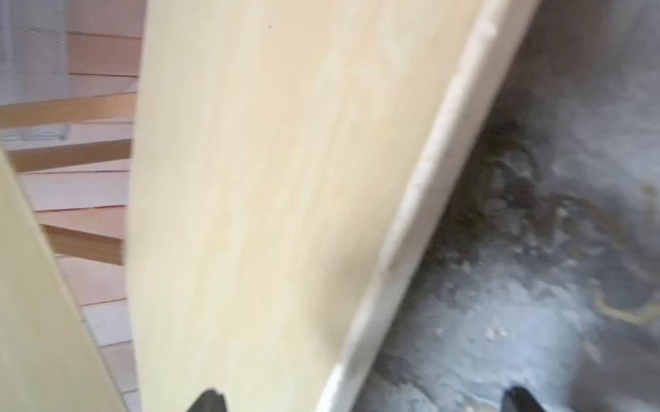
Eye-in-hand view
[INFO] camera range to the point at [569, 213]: 93 mm
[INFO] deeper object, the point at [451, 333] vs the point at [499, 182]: The point at [451, 333]
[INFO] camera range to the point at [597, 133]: 85 mm
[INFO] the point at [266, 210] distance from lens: 144 mm
